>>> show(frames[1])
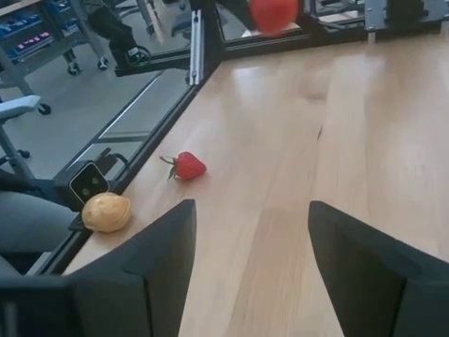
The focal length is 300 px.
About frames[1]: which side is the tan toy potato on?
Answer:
Left.
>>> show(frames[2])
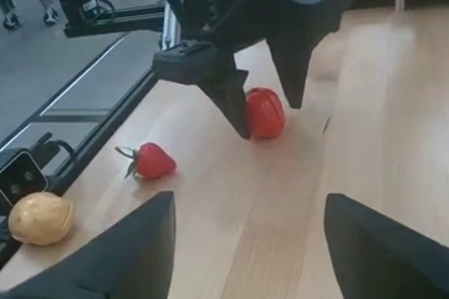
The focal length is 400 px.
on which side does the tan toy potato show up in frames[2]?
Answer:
Left.
